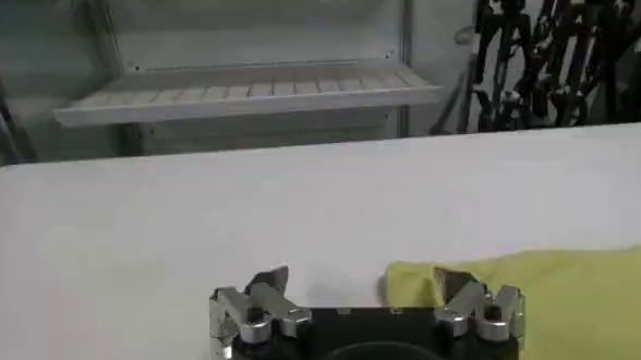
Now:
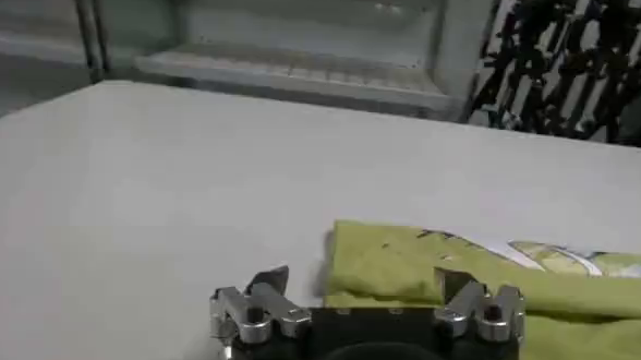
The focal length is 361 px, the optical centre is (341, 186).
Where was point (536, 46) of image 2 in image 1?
[523, 11]
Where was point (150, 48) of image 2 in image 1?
[74, 94]
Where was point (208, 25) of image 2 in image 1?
[142, 52]
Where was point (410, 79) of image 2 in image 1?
[388, 73]
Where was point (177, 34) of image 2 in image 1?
[107, 68]
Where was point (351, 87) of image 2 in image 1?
[325, 97]
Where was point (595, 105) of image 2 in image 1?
[588, 63]
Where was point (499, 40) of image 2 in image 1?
[475, 11]
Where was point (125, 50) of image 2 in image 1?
[39, 103]
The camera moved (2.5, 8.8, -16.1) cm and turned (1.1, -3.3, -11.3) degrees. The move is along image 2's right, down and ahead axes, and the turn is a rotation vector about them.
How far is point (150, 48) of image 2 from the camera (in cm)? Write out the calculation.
In image 1: (74, 94)
Lens distortion: small
Without the rotation = (74, 94) rotated by (-1.1, 3.3, 11.3) degrees = (127, 58)
Shift in x = 127 - 150 = -23 px
Pixels from centre = 127 - 341 = -214 px
Depth = (focal length · move right - pixels from centre · move ahead) / shift = (361 · 2.5 - (-214) · (-16.1)) / (-23) = (902.5 - 3445.4) / (-23) = -2542.9 / (-23) = 110.6 cm
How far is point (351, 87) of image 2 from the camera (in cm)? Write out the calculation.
In image 1: (325, 97)
Lens distortion: small
Without the rotation = (325, 97) rotated by (-1.1, 3.3, 11.3) degrees = (363, 105)
Shift in y = 105 - 87 = 18 px
Pixels from centre = 105 - 186 = -81 px
Depth = (focal length · move down - pixels from centre · move ahead) / shift = (361 · 8.8 - (-81) · (-16.1)) / 18 = (3176.8 - 1304.1) / 18 = 1872.7 / 18 = 104.0 cm
